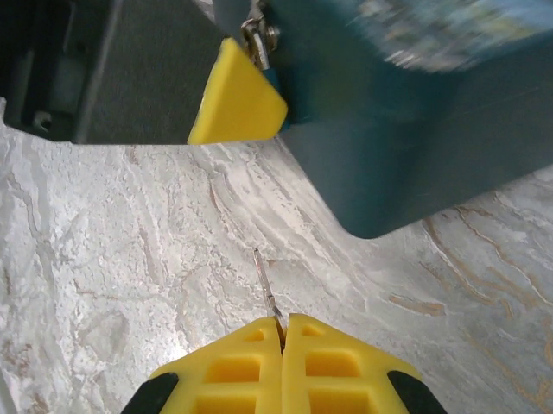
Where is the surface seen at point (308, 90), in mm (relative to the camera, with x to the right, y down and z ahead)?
(11, -41, 118)

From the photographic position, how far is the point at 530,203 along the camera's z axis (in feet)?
0.512

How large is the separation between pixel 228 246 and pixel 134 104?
0.118 meters

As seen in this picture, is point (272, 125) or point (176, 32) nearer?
point (176, 32)

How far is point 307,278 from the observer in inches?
7.06

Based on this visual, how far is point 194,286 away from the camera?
0.201 m

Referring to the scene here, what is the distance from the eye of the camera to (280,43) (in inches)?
4.84

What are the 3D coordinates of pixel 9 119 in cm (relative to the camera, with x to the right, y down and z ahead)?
(-8.0, -2.6, 10.0)

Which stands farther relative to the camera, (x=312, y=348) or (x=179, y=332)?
(x=179, y=332)

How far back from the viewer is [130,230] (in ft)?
0.783

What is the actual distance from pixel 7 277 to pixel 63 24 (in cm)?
25.0

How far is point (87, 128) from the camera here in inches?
3.90

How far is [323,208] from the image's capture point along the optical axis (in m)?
0.193

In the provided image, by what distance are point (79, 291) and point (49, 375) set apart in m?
0.053

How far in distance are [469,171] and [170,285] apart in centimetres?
17.2

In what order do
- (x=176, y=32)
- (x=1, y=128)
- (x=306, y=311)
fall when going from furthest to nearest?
(x=1, y=128)
(x=306, y=311)
(x=176, y=32)

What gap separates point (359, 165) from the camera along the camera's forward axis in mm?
110
